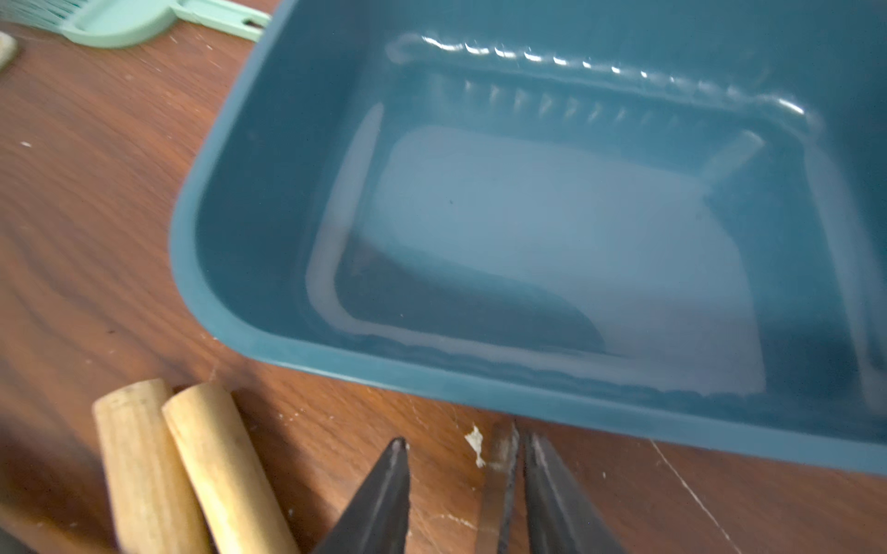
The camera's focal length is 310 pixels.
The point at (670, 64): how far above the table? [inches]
0.9 inches
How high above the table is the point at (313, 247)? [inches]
0.7 inches
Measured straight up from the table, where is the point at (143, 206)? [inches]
0.0 inches
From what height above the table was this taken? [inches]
6.6 inches
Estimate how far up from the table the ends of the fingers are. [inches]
2.3 inches
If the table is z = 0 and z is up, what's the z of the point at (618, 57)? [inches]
0.9 inches
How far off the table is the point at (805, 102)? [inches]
0.8 inches
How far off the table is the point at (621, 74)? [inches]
0.6 inches
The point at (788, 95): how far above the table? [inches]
0.8 inches
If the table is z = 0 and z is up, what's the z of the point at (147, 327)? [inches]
0.0 inches
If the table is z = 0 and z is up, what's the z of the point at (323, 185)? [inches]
1.0 inches
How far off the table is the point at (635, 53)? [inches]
1.0 inches
